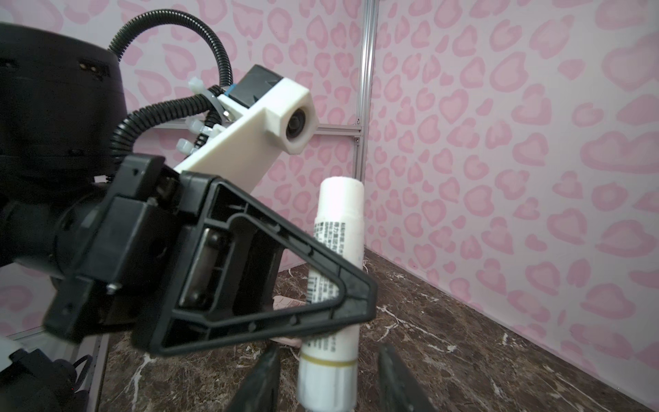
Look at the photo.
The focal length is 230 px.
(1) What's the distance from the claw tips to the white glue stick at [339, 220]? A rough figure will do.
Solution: That's about 5 centimetres.
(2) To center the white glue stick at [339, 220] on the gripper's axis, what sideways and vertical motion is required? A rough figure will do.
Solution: You'd move 1 centimetre to the right and 3 centimetres up.
